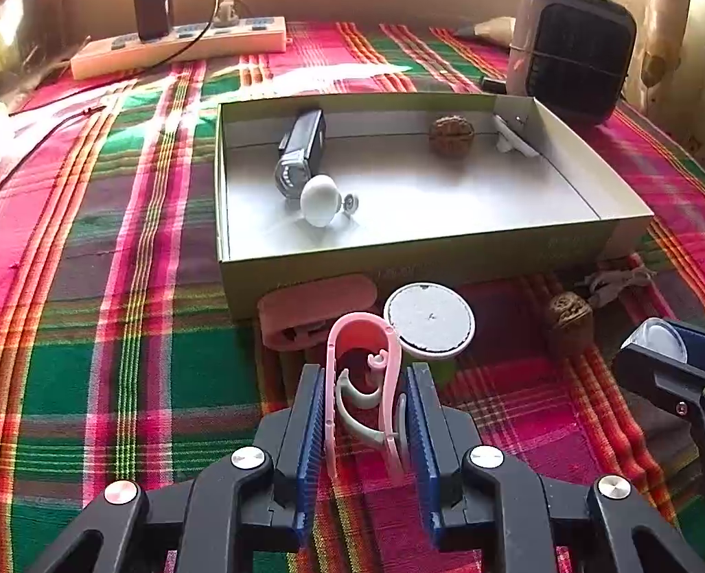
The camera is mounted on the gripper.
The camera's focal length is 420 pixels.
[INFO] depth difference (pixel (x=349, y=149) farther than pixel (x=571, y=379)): 10.1 cm
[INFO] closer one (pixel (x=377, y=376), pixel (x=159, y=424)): Pixel (x=377, y=376)
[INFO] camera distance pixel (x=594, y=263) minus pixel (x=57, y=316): 4.9 cm
